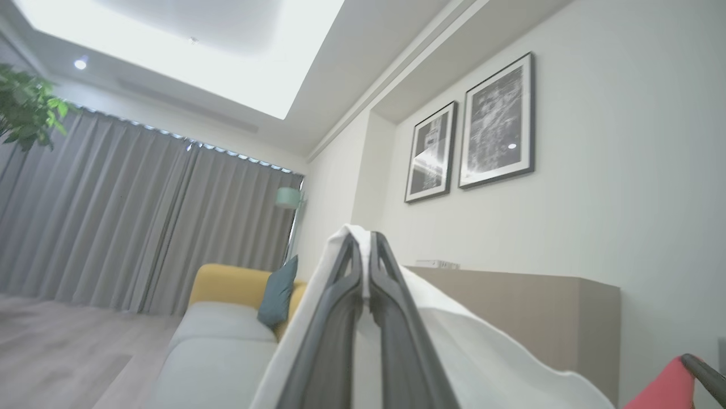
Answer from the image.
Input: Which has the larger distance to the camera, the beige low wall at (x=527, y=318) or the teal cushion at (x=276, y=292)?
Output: The teal cushion
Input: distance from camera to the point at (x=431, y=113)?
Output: 6.6 ft
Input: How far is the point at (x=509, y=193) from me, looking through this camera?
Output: 4.2 ft
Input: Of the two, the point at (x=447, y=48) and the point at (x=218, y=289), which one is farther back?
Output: The point at (x=218, y=289)
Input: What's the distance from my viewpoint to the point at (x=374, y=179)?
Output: 7.4 ft
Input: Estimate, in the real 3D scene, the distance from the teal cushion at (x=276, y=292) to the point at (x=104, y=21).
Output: 9.0 ft
